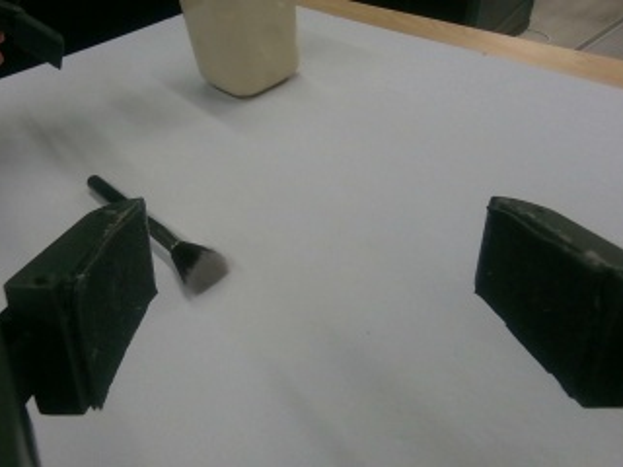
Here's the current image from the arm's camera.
Q1. Which of the cup near 244,39 and the brush near 166,240 is the camera farther from?
A1. The cup

Q2. If I'm looking through this camera, how far away is the spot at 398,244? (in cm)
A2. 24.6 cm

Q3. Which is at a greater distance from the camera, the spot at 464,405 or the spot at 275,310?
A3. The spot at 275,310

